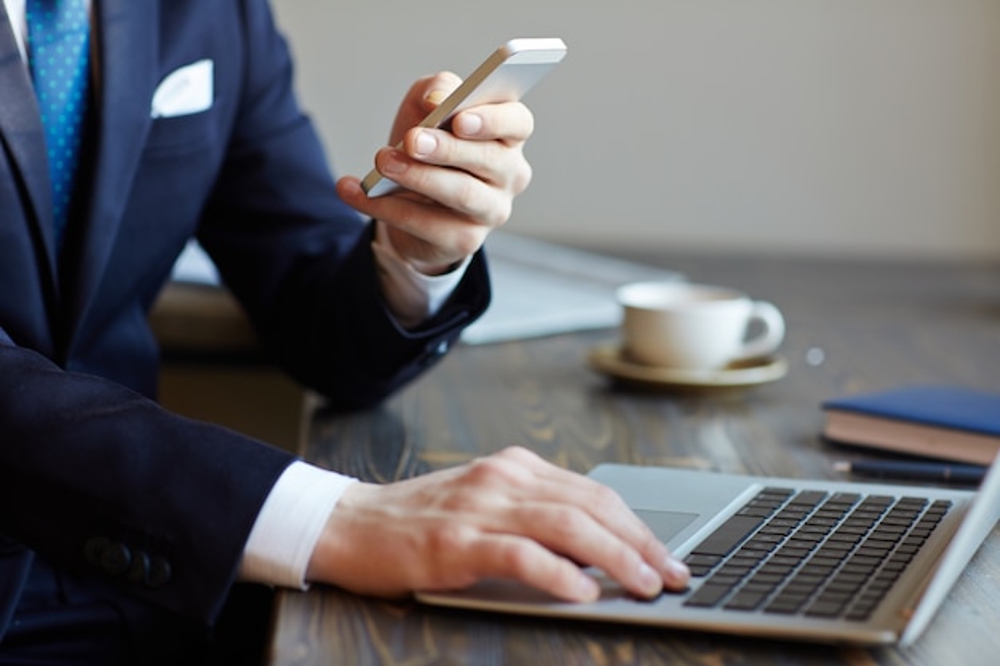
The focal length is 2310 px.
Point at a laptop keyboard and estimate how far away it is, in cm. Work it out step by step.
Position in the image: (812, 551)
Opposite edges: (694, 574), (936, 526)
Span in the image = √((936 - 694)² + (574 - 526)²) = 247 px
Actual span ≈ 12.8 cm
Depth = focal length × actual span / span in the image = 2310 × 12.8 / 247 = 119.7 cm
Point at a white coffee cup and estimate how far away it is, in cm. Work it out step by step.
Position in the image: (695, 325)
Opposite edges: (622, 320), (783, 331)
Span in the image = √((783 - 622)² + (331 - 320)²) = 161 px
Actual span ≈ 11.6 cm
Depth = focal length × actual span / span in the image = 2310 × 11.6 / 161 = 166.4 cm
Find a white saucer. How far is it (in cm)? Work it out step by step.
Position in the image: (686, 376)
Opposite edges: (590, 364), (783, 376)
Span in the image = √((783 - 590)² + (376 - 364)²) = 193 px
Actual span ≈ 13.7 cm
Depth = focal length × actual span / span in the image = 2310 × 13.7 / 193 = 164.0 cm
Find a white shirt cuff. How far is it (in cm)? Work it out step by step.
Position in the image: (291, 526)
Opposite edges: (259, 582), (323, 470)
Span in the image = √((323 - 259)² + (582 - 470)²) = 129 px
Actual span ≈ 6.6 cm
Depth = focal length × actual span / span in the image = 2310 × 6.6 / 129 = 118.2 cm
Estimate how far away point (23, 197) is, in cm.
141.9
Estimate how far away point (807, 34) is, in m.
2.45
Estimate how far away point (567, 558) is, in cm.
115.0
